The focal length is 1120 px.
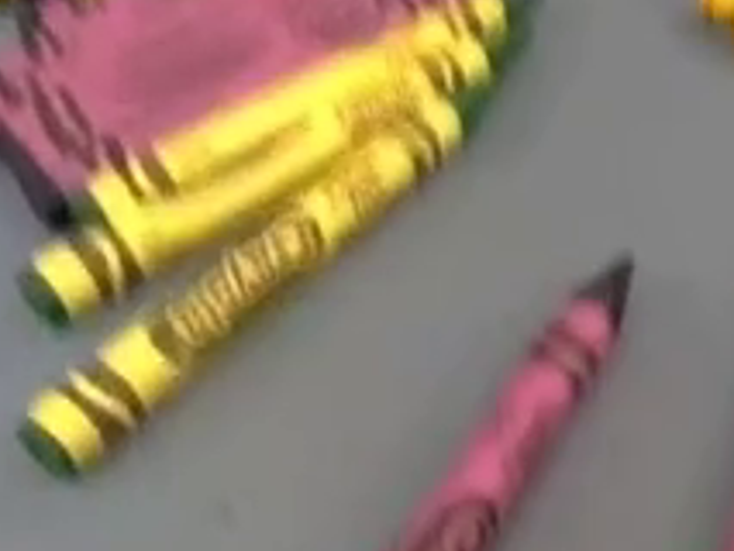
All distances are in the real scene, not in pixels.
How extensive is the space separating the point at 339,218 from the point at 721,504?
6.7cm

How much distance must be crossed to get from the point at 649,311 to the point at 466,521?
44mm

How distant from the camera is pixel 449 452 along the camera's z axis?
13.3cm

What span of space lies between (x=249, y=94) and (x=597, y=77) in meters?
0.06

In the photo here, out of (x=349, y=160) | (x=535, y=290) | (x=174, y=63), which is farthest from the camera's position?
(x=174, y=63)

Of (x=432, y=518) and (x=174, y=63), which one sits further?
(x=174, y=63)

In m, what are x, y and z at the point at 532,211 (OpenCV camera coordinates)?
(0.025, -0.009, 0.164)

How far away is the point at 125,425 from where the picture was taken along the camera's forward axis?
140 millimetres

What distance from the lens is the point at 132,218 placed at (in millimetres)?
163

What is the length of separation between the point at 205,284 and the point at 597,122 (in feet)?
0.23

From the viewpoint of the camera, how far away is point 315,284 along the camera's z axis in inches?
6.24

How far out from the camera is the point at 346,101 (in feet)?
0.59

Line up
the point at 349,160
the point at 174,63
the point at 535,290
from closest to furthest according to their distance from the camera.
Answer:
the point at 535,290
the point at 349,160
the point at 174,63

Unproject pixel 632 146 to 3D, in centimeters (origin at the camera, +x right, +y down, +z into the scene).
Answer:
(4.2, -2.0, 17.3)

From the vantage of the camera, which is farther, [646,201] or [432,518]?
[646,201]

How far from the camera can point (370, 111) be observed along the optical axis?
0.579 ft

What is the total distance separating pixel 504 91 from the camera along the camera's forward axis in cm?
18.8

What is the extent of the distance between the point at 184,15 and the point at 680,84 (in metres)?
0.09

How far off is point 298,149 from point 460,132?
2.4 cm

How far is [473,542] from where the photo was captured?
118 millimetres

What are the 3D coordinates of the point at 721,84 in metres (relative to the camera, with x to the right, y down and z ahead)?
(0.059, -0.032, 0.183)

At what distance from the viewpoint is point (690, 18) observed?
0.20 m

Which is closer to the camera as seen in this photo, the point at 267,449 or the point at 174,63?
the point at 267,449
